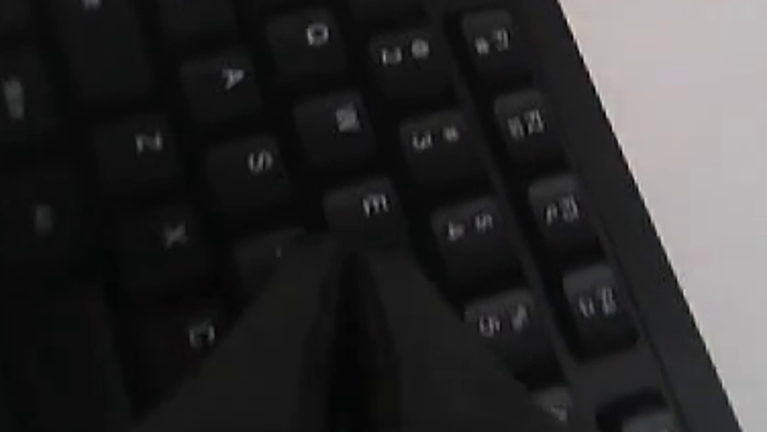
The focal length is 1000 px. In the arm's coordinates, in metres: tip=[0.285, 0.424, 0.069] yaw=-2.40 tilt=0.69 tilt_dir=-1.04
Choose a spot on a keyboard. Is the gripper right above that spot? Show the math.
Keyboard: at (123, 96)
Where the gripper would land: (255, 377)
Error right in the image ~ -0.029 m
Error up in the image ~ 0.050 m
Image right, in the arm's axes = (cos(yaw), sin(yaw)) = (cos(-2.40), sin(-2.40)) = (-0.737, -0.675)
Image up, in the arm's axes = (-sin(yaw), cos(yaw)) = (0.675, -0.737)
Move = error right * image right + error up * image up = -0.029 * (-0.737, -0.675) + 0.050 * (0.675, -0.737) = (0.055, -0.017) m
New position = tip + move = (0.285, 0.424) + (0.055, -0.017) = (0.340, 0.407) m
Distance to move = sqrt(0.055**2 + (-0.017)**2) = 0.058 m
Lined up (within 0.02 m)? 0.058 >= 0.02, so no
